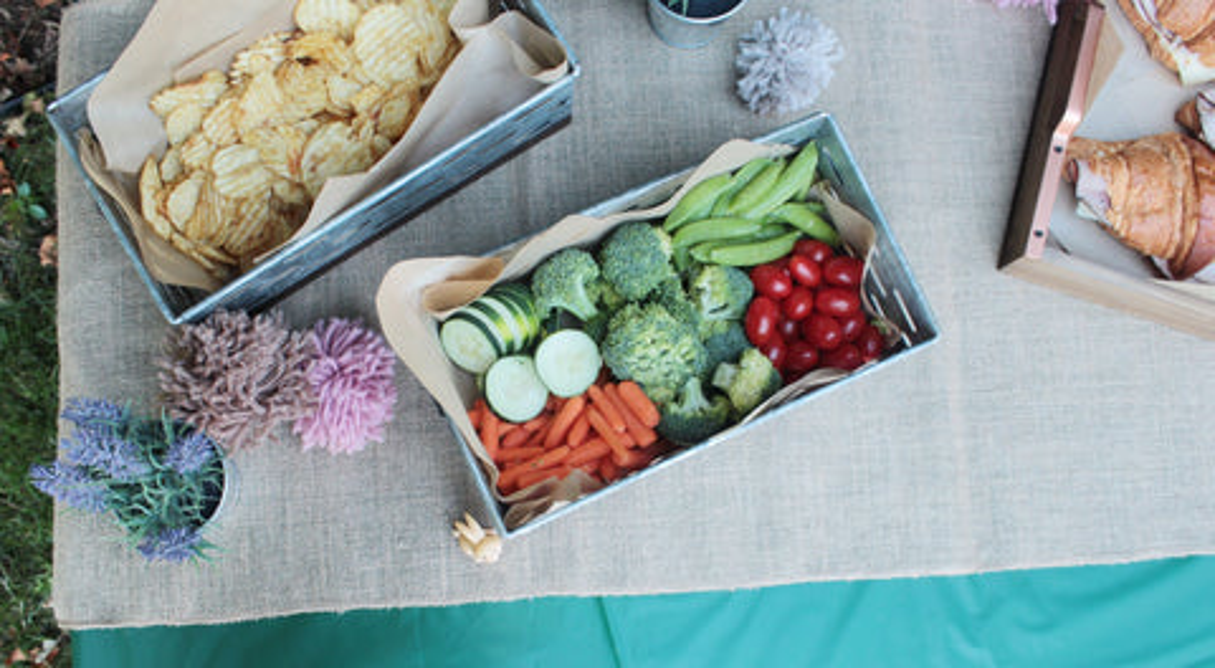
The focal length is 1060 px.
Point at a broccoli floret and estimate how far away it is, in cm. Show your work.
Position in the image: (651, 350)
Endpoints: (608, 322), (694, 373)
Span in pixels = √((694 − 608)² + (373 − 322)²) = 100 px
True span ≈ 6.7 cm
Depth = focal length × true span / span in pixels = 1060 × 6.7 / 100 = 71.0 cm
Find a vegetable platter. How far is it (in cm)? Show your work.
Position in the image: (656, 322)
Endpoints: (439, 403), (889, 231)
Span in pixels = √((889 − 439)² + (403 − 231)²) = 482 px
True span ≈ 33.4 cm
Depth = focal length × true span / span in pixels = 1060 × 33.4 / 482 = 73.5 cm
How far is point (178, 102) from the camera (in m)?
0.742
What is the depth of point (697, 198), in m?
0.743
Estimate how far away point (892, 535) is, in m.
0.783
